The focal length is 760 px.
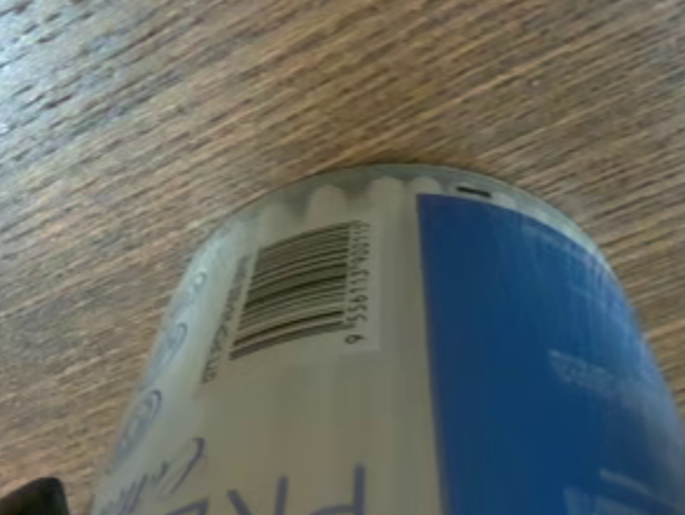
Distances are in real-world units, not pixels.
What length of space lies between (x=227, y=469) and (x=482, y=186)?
0.051 metres

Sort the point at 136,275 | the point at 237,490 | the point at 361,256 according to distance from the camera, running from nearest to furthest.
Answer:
the point at 237,490 < the point at 361,256 < the point at 136,275

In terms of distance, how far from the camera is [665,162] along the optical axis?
10.1cm

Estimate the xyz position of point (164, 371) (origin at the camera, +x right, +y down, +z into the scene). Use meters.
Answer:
(-0.020, 0.013, 0.089)

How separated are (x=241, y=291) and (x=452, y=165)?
0.034 meters

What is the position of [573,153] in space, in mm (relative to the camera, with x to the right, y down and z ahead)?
(32, -14, 101)

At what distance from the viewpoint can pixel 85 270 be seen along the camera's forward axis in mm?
117

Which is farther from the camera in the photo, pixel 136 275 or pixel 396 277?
pixel 136 275

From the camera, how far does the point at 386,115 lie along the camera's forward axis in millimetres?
100

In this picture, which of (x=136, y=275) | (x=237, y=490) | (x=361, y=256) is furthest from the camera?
(x=136, y=275)

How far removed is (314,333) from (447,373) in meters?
0.015

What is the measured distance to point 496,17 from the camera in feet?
0.300

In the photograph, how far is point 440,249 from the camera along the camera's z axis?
0.289 feet

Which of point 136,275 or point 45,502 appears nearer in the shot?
point 45,502

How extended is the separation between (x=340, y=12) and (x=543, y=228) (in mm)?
38

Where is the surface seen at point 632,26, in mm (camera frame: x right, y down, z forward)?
(36, -29, 91)

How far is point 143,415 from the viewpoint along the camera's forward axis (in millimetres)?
85

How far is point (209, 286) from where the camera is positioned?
9.7 centimetres

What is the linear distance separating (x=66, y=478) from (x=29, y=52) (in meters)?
0.082

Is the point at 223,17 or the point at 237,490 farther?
the point at 223,17

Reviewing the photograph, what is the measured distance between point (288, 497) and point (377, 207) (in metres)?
0.041

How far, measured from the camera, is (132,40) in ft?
0.316

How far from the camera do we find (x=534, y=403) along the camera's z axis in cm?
7.2
